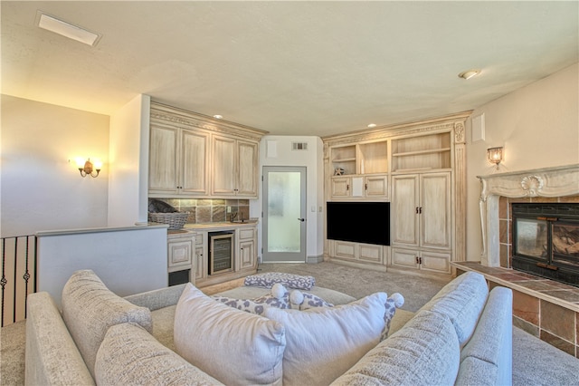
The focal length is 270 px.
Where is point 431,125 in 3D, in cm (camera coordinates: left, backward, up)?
(-233, -443, 110)

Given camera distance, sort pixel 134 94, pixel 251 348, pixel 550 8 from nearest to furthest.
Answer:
1. pixel 251 348
2. pixel 550 8
3. pixel 134 94

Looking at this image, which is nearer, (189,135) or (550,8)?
(550,8)

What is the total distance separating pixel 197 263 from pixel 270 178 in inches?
90.3

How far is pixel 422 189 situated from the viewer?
4.48 metres

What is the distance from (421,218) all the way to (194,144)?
3.83m

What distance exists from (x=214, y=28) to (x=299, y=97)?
155 centimetres

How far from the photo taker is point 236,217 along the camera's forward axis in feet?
16.8

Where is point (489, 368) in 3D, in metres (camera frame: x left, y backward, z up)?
(-0.64, -0.87, -0.56)

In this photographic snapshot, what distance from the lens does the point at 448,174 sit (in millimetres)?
4246

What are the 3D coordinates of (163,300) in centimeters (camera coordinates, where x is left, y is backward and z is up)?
(88, -189, -75)

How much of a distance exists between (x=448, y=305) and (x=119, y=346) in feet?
3.95

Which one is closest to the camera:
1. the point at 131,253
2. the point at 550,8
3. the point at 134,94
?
the point at 550,8

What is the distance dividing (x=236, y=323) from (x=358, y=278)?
12.3ft

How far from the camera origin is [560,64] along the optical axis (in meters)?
2.63

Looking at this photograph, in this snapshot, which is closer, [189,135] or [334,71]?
[334,71]

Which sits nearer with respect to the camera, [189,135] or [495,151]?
[495,151]

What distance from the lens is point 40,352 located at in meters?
0.93

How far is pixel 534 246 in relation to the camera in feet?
10.0

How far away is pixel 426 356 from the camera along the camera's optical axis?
0.75 metres

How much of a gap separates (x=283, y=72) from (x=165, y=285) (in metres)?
2.51

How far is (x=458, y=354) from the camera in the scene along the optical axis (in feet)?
2.90

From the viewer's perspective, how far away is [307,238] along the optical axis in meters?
5.43
